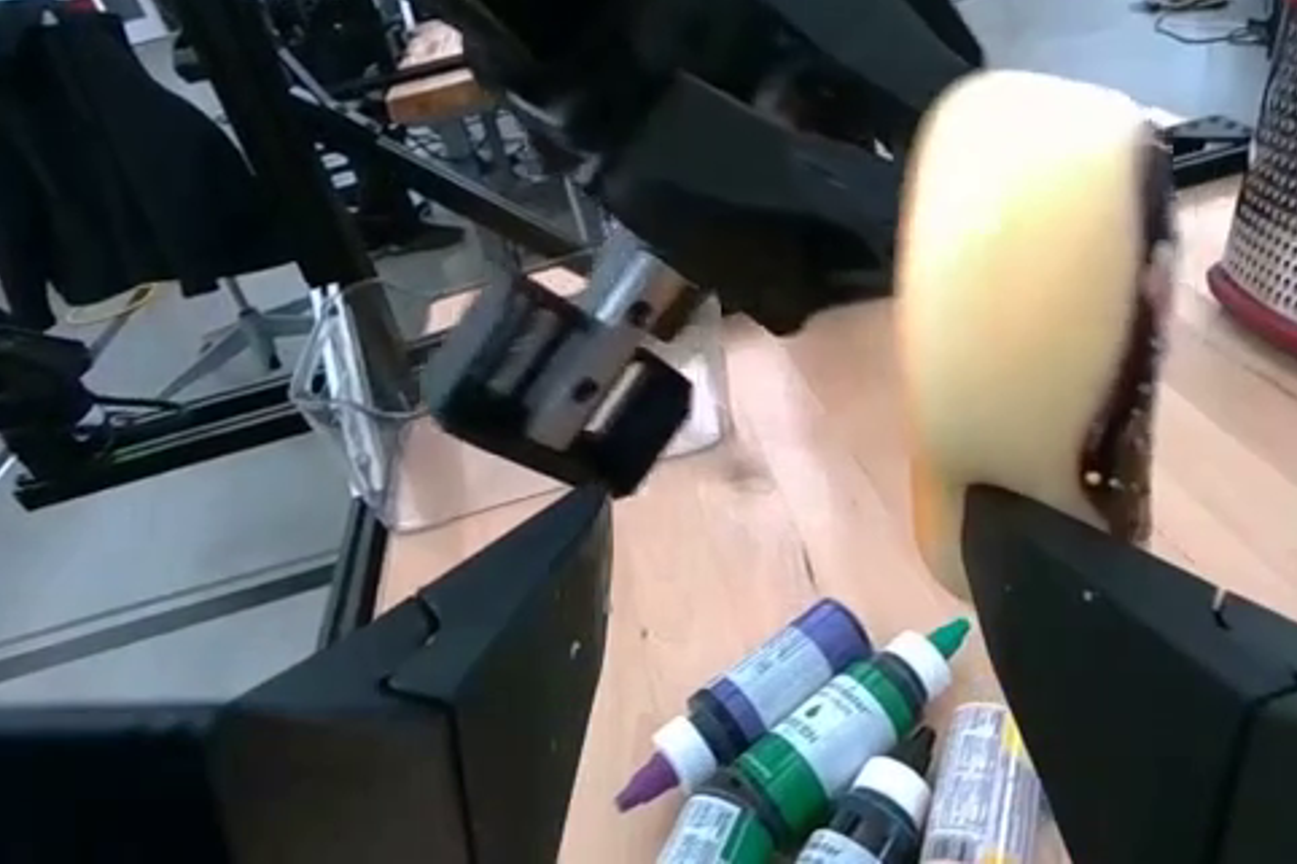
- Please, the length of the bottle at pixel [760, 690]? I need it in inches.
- Roughly 4.7 in
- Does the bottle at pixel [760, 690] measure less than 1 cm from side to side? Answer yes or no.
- No
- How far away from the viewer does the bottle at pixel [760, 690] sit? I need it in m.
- Roughly 0.346 m
